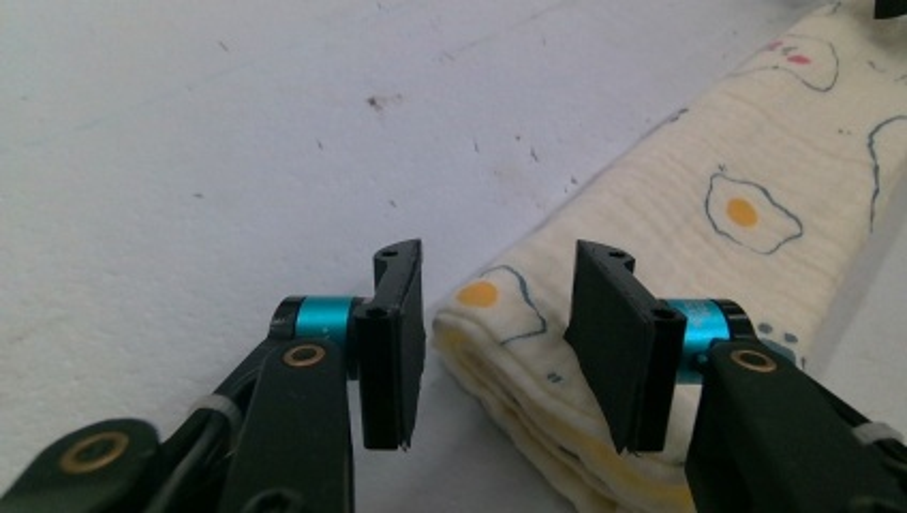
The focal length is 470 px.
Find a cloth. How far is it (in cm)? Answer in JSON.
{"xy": [741, 199], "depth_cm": 14.8}
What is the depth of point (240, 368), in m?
0.073
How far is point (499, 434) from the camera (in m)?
0.113
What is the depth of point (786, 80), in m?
0.184
